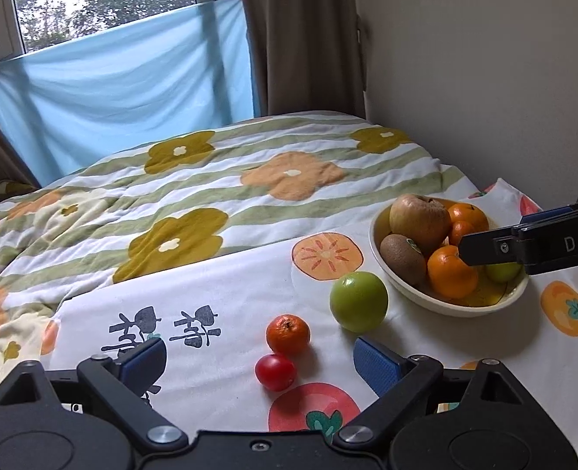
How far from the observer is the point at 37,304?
0.588 meters

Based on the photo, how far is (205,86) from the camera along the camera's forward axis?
141.6cm

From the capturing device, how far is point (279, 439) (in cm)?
5.8

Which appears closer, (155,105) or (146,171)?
(146,171)

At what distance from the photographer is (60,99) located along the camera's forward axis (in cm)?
113.8

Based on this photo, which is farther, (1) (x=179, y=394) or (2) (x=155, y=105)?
(2) (x=155, y=105)

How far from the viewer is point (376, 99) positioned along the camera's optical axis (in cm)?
139.5

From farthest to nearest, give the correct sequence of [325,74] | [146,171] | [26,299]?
[325,74], [146,171], [26,299]

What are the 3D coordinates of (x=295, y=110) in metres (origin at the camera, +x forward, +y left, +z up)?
(1.486, -0.039, 0.600)

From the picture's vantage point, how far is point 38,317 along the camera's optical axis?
55.7 cm

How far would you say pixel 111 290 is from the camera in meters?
0.352

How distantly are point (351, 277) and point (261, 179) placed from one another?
0.657 metres

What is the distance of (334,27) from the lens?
1.286 metres

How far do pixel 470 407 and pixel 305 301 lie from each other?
0.874ft

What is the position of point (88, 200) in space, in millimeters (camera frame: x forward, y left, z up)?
(903, 642, 126)

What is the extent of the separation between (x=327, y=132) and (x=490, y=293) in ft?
3.164

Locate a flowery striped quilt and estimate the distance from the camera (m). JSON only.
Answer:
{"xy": [187, 209], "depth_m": 0.811}

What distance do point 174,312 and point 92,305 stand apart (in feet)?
0.375

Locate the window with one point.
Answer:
(101, 4)
